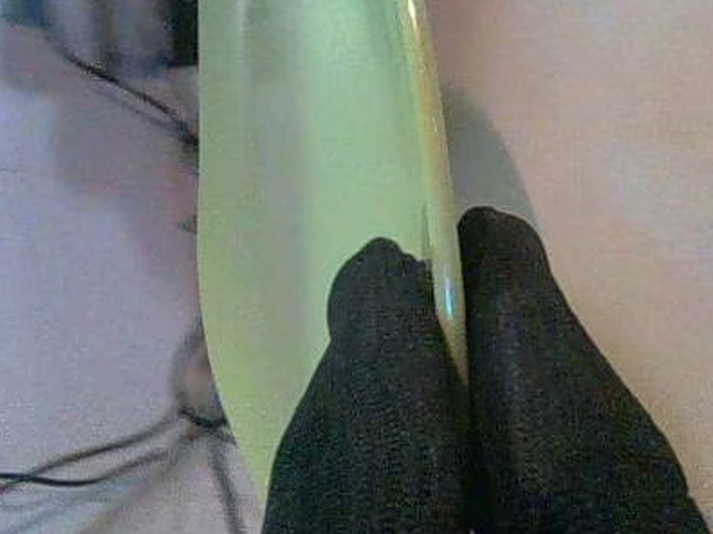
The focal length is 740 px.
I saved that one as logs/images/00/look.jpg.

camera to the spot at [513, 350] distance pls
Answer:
~2.7 in
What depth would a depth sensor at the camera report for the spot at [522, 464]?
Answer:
~2.4 in
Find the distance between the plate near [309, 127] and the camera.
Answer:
~7.0 in
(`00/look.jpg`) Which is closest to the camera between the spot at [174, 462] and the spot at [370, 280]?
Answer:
the spot at [370, 280]
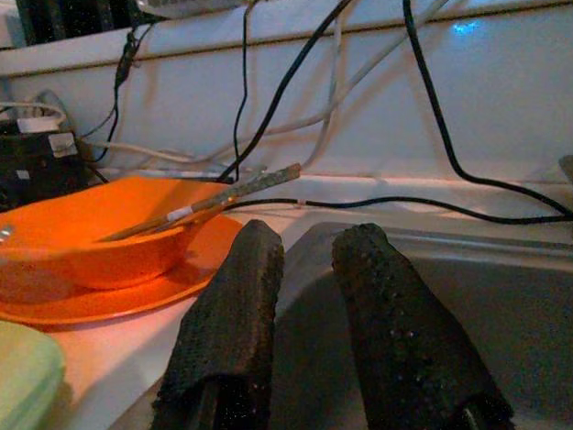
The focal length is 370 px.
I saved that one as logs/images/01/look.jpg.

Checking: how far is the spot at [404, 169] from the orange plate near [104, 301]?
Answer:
~13.0 in
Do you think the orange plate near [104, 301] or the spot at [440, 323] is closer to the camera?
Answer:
the spot at [440, 323]
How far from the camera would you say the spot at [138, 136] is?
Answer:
~22.1 in
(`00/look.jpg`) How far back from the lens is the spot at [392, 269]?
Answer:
~3.2 in
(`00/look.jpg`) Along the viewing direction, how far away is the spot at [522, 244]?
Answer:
~3.2 in
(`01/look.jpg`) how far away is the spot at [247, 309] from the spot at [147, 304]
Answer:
~9.0 in
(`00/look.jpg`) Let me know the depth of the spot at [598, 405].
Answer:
~2.5 in
